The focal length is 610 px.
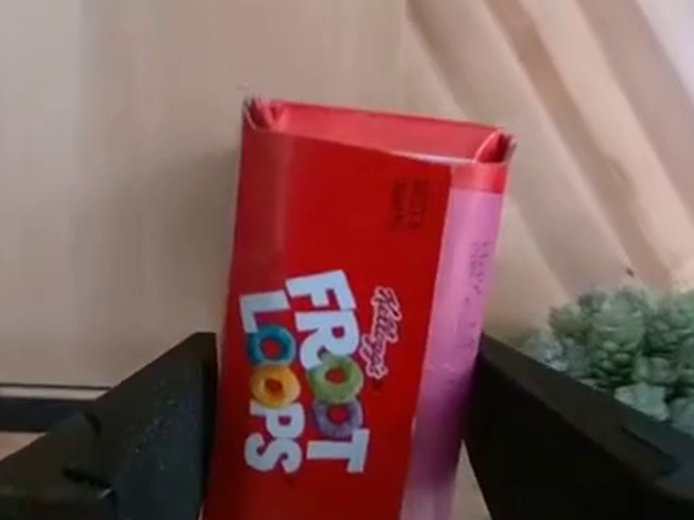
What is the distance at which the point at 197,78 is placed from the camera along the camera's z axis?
0.199 metres

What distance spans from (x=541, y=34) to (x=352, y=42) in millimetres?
199

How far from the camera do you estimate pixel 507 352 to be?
0.324 feet

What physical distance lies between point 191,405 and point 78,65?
0.507 ft

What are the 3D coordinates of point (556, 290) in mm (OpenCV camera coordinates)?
(126, 18, 387)

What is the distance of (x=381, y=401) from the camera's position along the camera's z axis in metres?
0.088

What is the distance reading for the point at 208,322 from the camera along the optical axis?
21.3cm

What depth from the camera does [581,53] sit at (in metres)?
0.368

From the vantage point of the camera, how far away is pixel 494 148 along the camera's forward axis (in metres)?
0.088

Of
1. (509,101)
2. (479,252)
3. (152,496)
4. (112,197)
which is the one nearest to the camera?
(152,496)

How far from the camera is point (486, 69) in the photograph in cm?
36.1

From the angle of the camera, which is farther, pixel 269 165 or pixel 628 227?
pixel 628 227

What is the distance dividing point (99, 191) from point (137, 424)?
15.0cm

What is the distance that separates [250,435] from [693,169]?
14.96 inches

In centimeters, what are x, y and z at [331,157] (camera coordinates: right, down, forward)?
(-0.2, -1.4, 8.3)

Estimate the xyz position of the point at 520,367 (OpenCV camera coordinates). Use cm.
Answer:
(2.5, 1.6, 9.2)

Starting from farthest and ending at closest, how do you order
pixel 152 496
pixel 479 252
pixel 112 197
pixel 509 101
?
1. pixel 509 101
2. pixel 112 197
3. pixel 479 252
4. pixel 152 496

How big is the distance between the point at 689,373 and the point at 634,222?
139mm

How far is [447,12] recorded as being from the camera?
1.158ft

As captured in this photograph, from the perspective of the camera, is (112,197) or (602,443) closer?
(602,443)

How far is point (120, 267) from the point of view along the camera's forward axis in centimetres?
20.4

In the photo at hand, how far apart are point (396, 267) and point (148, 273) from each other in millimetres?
142

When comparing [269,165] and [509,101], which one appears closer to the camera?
[269,165]
